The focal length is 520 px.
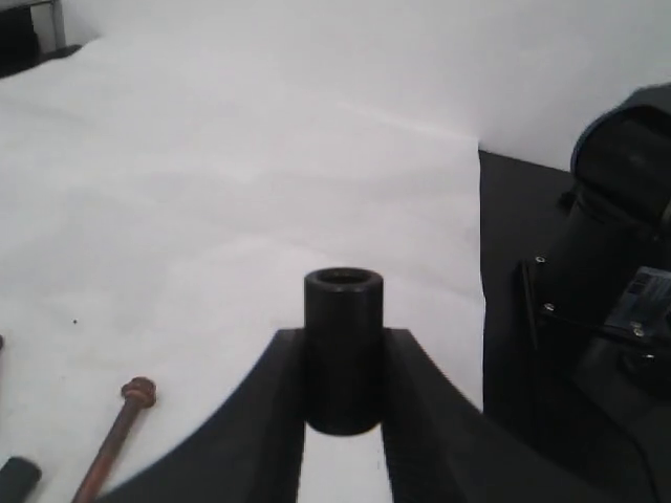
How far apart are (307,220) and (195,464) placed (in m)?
0.398

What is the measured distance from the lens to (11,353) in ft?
0.983

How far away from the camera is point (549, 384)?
355mm

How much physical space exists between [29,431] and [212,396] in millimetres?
91

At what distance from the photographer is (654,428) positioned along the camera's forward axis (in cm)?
34.0

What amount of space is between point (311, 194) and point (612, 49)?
42.8 centimetres

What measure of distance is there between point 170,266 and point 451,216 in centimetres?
27.3

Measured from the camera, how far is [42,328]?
318mm

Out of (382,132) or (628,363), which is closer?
(628,363)

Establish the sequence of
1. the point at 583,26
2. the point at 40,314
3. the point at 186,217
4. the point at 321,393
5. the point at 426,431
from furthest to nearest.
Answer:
the point at 583,26 > the point at 186,217 > the point at 40,314 > the point at 321,393 > the point at 426,431

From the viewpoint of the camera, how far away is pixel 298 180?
0.517m

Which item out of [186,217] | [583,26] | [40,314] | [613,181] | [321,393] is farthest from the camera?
[583,26]

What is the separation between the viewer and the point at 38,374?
29.1 cm

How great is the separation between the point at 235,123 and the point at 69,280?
300mm

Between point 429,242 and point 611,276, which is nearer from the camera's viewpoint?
point 611,276

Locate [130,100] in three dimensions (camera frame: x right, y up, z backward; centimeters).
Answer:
(-23.7, 14.9, -60.1)

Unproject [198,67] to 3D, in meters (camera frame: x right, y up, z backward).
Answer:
(-0.192, 0.225, -0.725)

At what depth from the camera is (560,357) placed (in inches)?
14.91

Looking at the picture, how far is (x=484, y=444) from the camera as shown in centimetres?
7.2

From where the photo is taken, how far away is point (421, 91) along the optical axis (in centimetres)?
71.7

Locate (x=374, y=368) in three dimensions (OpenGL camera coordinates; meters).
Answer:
(0.008, -0.029, -0.109)

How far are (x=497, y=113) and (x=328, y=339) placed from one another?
2.190ft

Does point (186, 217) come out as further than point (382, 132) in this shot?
No
